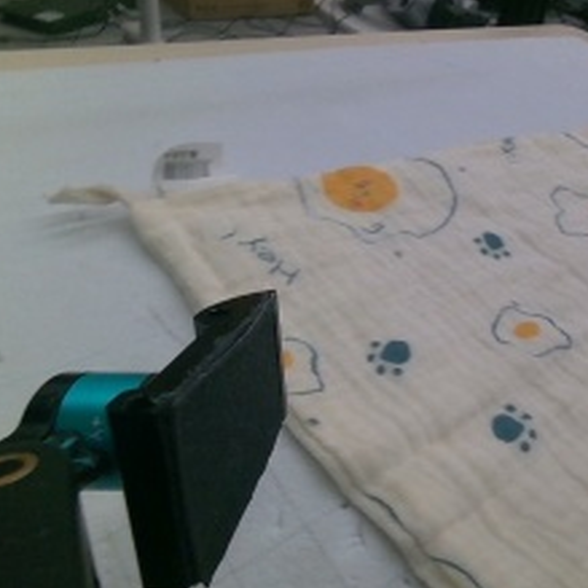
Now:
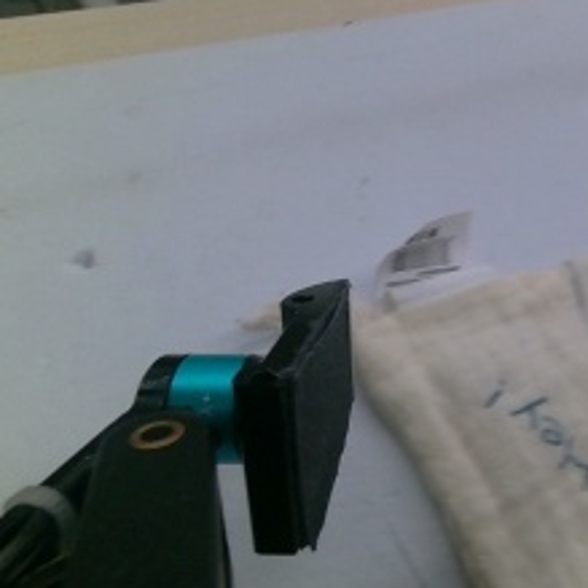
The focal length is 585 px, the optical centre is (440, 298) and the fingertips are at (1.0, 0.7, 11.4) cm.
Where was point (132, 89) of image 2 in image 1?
out of view
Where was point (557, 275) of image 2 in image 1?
[285, 183]
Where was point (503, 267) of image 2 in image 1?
[245, 176]
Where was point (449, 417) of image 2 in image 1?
[195, 246]
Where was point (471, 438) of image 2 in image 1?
[208, 255]
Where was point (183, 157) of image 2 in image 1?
[12, 126]
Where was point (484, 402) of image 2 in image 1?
[220, 238]
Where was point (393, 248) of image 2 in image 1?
[161, 157]
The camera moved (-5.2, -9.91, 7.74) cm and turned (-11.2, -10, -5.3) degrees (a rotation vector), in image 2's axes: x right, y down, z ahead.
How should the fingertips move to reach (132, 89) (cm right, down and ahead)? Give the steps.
In image 1: out of view, so can't triangulate
Depth by eye ≈ 20.4 cm
Right of the camera = (x − centre x) × depth / focal length = (132 − 440) × 20.4 / 585 = -10.7 cm
Down from the camera = (y − centre y) × depth / focal length = (89 − 298) × 20.4 / 585 = -7.3 cm
Offset = (right, down, depth) − fingertips = (-10.7, -7.3, 20.4) − (1.0, 0.7, 11.4) = (-11.7, -8.0, 9.0) cm
Between the fingers? no
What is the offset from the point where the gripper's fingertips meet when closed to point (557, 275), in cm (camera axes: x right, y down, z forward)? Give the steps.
In image 1: (285, 183)
Lens distortion: small
With the camera's turn undone = (285, 183) rotated by (11.2, 10, 5.3) degrees = (401, 53)
Disparity in y = 53 − 275 = -222 px
Pixels from centre = 53 − 298 = -245 px
Depth = (focal length × move down − pixels from centre × move ahead) / disparity = (585 × (-9.91) − (-245) × 7.74) / (-222) = (-5797.35 − (-1896.3)) / (-222) = -3901.05 / (-222) = 17.6 cm
Right of the camera = (x − centre x) × depth / focal length = (557 − 440) × 17.6 / 585 = 3.5 cm
Down from the camera = (y − centre y) × depth / focal length = (275 − 298) × 17.6 / 585 = -0.7 cm
Offset = (right, down, depth) − fingertips = (3.5, -0.7, 17.6) − (1.0, 0.7, 11.4) = (2.5, -1.4, 6.2) cm
Between the fingers? no
